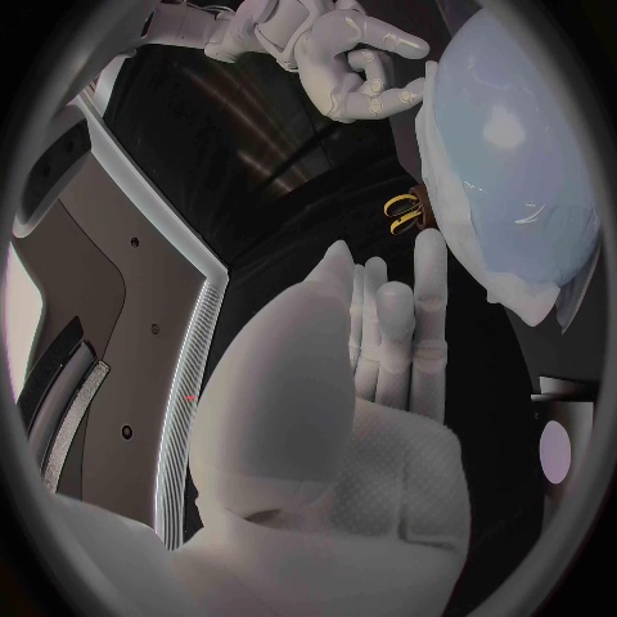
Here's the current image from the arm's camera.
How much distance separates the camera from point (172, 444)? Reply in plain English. Point (172, 444) sits about 890 mm away.
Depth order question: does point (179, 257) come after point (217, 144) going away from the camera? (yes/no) yes
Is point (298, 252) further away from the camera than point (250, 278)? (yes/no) no
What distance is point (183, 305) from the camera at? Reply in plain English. Maybe 1181 mm.
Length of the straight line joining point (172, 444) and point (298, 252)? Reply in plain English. About 1463 mm.
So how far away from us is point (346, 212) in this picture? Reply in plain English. Around 1022 mm.
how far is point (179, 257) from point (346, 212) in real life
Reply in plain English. My estimate is 1335 mm.
